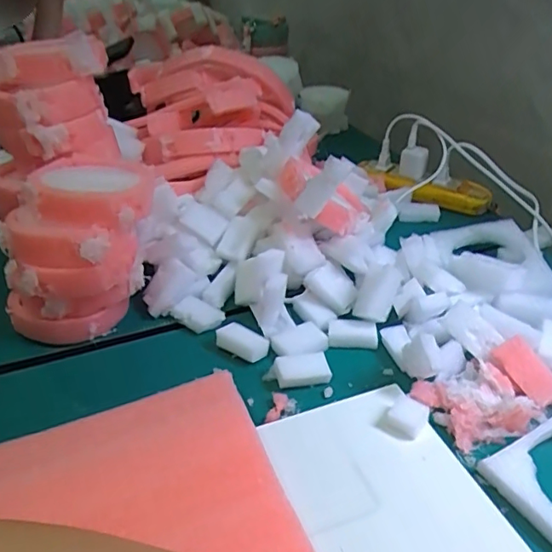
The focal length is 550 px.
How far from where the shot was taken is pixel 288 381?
43.8 centimetres

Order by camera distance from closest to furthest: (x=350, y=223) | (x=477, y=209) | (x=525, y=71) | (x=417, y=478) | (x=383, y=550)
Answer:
(x=383, y=550), (x=417, y=478), (x=350, y=223), (x=477, y=209), (x=525, y=71)

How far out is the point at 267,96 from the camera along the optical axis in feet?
2.420

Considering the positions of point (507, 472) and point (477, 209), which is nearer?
point (507, 472)

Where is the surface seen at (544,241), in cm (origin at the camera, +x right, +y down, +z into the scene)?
(30.6, -3.9, 62.4)

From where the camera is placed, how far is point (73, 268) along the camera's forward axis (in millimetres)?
437

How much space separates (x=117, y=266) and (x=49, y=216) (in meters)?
0.065

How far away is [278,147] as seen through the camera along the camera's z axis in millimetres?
580

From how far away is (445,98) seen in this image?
0.922 metres

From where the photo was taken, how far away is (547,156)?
0.789 m

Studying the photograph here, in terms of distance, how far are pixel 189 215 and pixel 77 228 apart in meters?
0.149

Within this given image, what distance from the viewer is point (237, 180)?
0.601 meters

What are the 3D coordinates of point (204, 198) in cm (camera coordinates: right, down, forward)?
(-7.6, -8.4, 58.8)

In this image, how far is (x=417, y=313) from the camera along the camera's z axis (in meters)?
0.495

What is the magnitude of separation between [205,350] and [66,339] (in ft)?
0.404

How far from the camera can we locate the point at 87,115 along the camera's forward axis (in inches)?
19.92

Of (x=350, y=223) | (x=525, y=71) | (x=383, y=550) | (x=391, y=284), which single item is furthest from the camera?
(x=525, y=71)

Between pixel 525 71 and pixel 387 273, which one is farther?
pixel 525 71

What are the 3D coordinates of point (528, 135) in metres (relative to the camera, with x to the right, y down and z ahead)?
(0.378, -0.211, 0.819)

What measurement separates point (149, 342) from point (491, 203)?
45.0 centimetres

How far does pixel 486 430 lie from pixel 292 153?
338 millimetres

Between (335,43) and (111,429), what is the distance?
1065mm

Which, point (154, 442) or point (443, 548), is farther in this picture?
point (154, 442)
